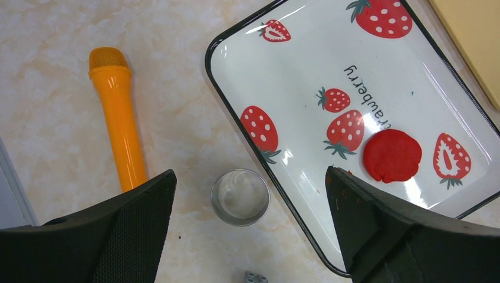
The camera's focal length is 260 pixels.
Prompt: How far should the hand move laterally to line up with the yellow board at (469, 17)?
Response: 28.3 cm to the right.

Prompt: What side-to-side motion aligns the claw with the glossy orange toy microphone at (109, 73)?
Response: 17.7 cm to the left.

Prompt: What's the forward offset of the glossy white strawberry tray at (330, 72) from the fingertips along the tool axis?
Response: About 20.6 cm.

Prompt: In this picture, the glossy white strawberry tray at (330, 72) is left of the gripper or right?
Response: Right.

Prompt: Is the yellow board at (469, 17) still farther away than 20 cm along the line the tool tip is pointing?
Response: Yes.

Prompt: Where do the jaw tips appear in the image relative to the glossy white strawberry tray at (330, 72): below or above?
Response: Below.

